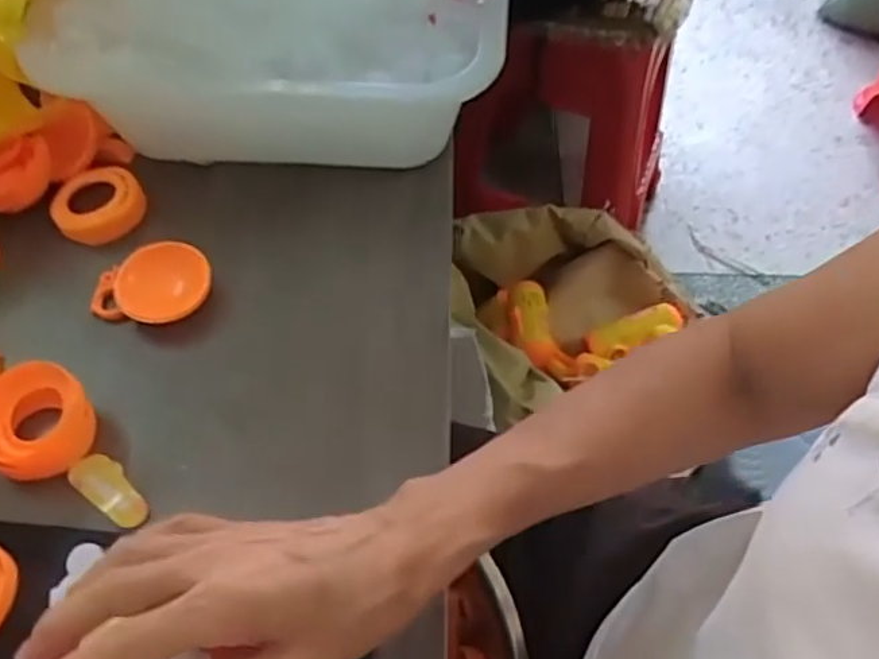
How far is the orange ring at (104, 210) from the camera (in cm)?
49.8
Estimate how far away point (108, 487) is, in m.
0.402
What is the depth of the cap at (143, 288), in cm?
45.7
